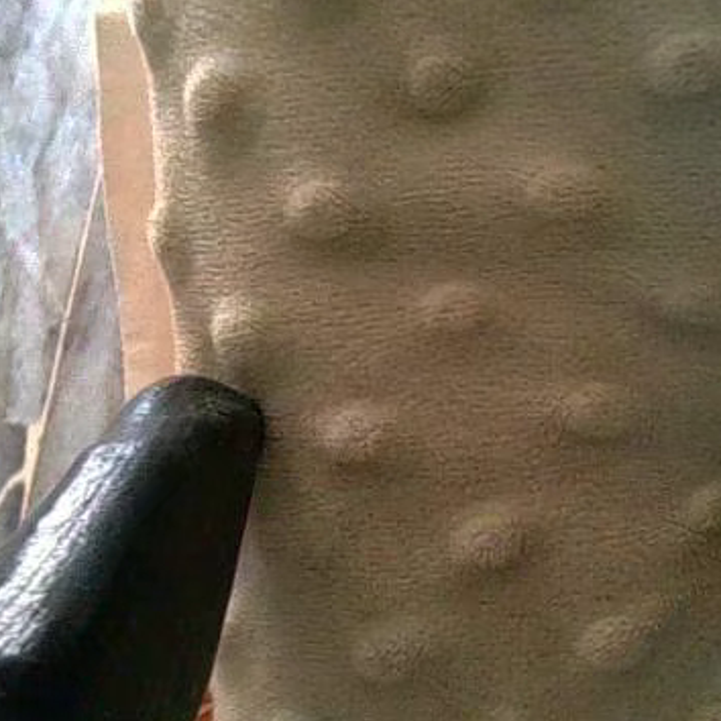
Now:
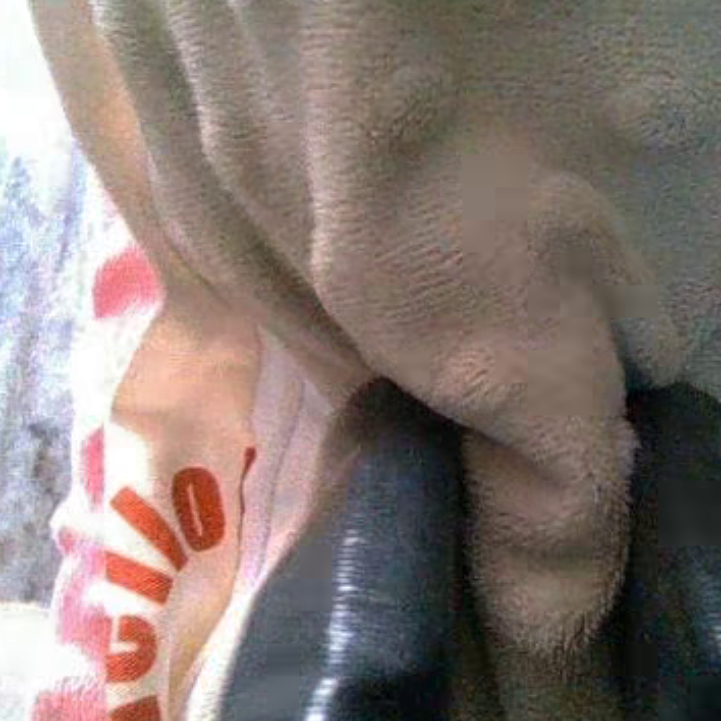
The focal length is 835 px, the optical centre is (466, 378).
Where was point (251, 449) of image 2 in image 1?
hidden
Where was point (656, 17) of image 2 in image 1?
moved
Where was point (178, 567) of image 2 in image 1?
hidden
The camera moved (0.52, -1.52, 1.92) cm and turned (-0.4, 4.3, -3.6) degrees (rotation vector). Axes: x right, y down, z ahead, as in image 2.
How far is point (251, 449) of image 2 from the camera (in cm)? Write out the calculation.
Match in image 1: hidden, so can't triangulate
Depth by eye ≈ 14.1 cm
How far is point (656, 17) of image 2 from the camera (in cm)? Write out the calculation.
Match in image 1: it moved, so can't triangulate
Depth by eye ≈ 6.6 cm
